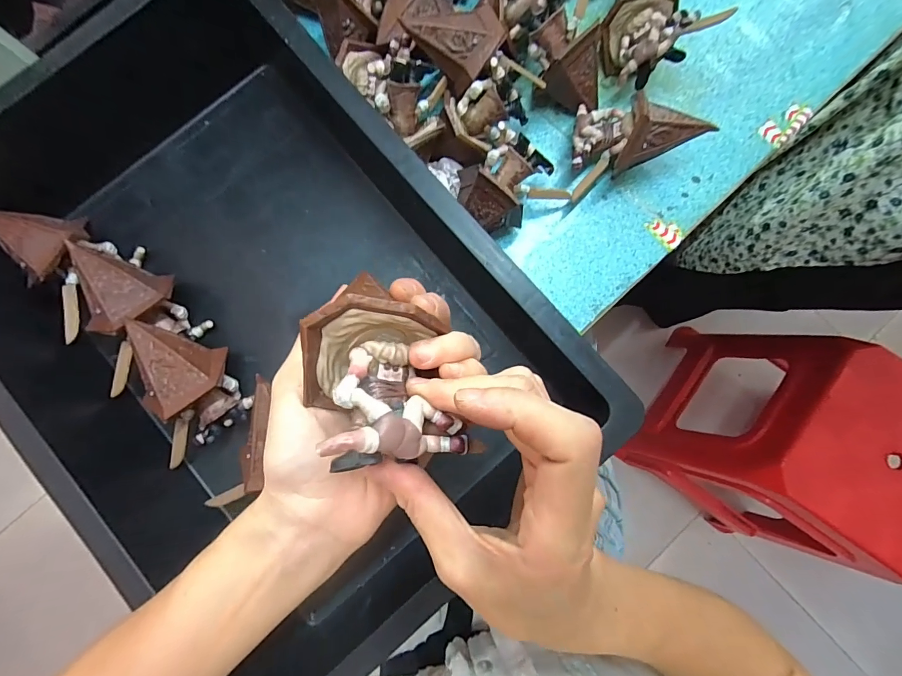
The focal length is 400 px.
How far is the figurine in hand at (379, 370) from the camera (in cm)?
16.0
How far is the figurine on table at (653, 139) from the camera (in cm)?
32.7
